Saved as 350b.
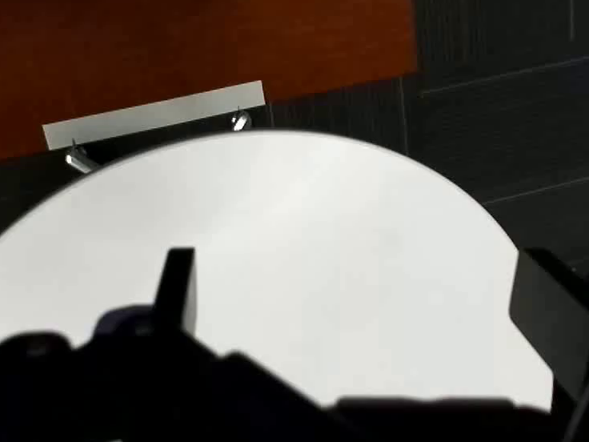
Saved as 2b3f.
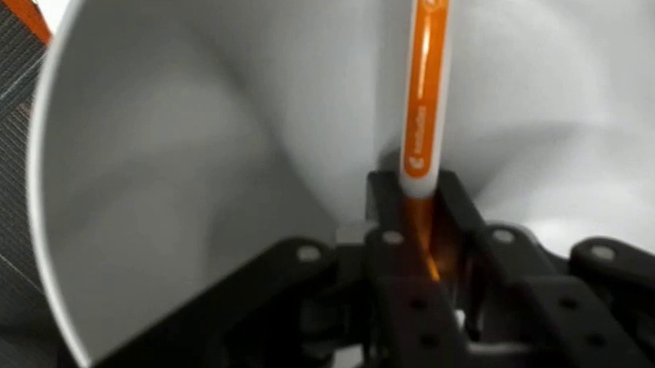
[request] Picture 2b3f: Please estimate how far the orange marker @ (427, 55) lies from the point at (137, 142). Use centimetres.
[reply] They're about 6.8 cm apart.
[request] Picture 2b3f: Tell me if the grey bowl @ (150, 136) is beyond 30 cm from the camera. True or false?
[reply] false
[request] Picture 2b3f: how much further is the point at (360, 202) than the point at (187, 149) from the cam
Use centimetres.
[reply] Around 3.9 cm deeper.
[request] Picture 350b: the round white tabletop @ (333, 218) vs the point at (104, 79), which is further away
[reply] The point at (104, 79) is more distant.
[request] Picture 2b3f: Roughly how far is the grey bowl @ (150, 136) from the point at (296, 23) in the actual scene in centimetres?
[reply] Roughly 4.5 cm.
